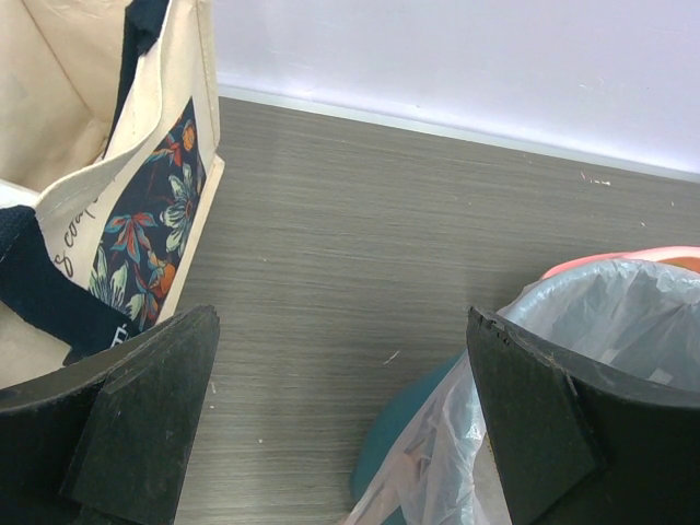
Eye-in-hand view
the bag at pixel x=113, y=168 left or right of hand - left
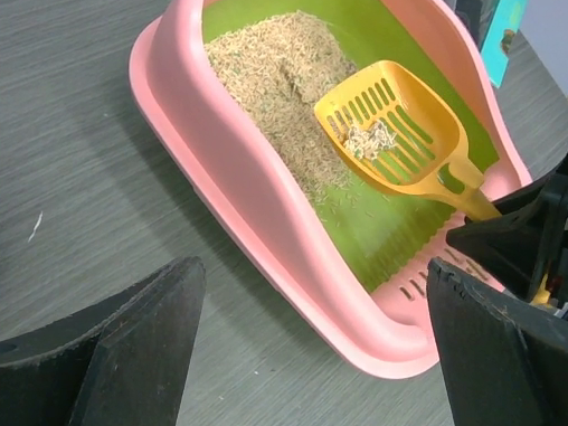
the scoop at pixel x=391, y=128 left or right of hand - right
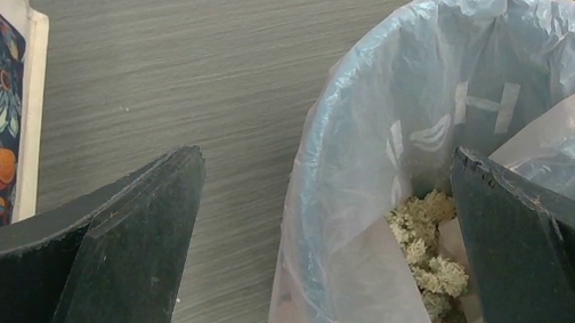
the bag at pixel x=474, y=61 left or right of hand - right
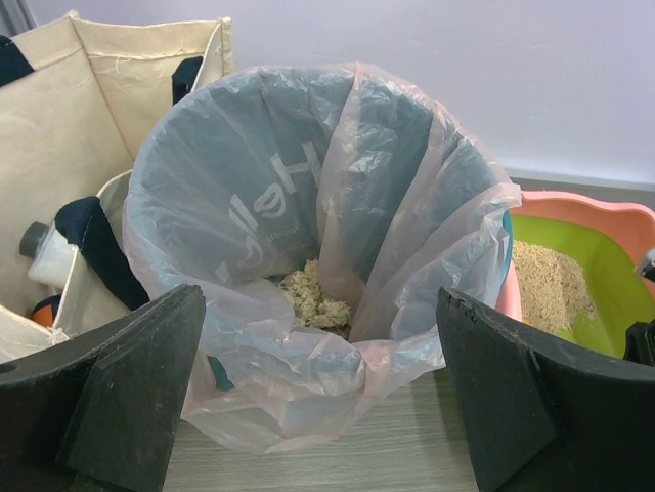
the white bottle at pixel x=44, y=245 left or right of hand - left
